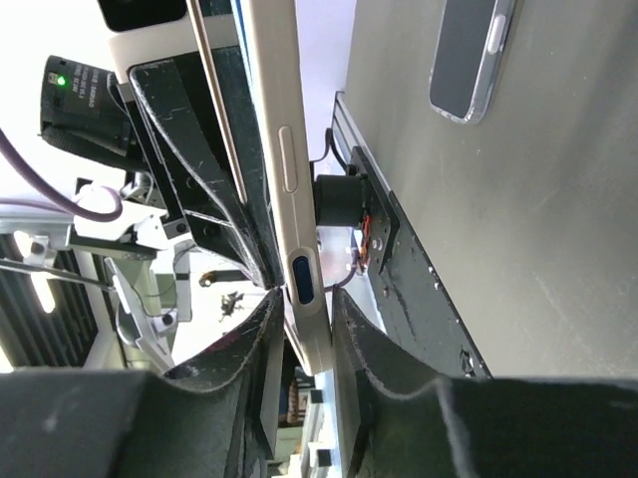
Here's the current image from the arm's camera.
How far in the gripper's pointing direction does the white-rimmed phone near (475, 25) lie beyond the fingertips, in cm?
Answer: Approx. 17.2 cm
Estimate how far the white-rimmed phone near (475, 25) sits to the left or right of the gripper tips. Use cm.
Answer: Right 9.9 cm
